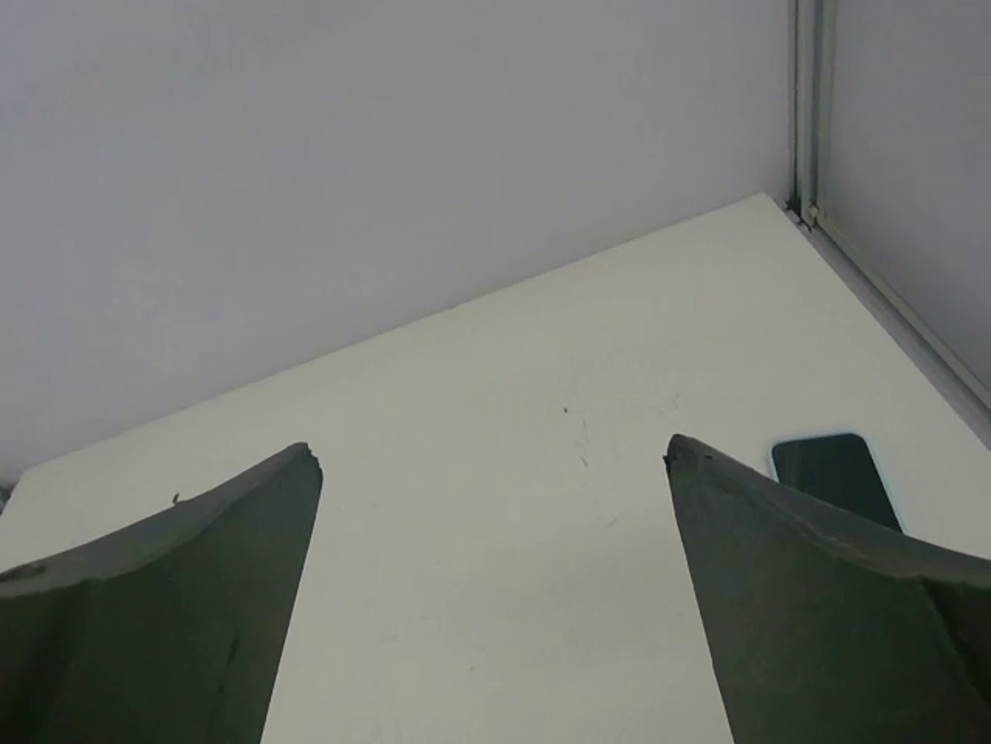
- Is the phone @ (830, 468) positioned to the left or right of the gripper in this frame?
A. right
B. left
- A.
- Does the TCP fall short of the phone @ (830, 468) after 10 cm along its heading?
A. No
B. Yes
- B.
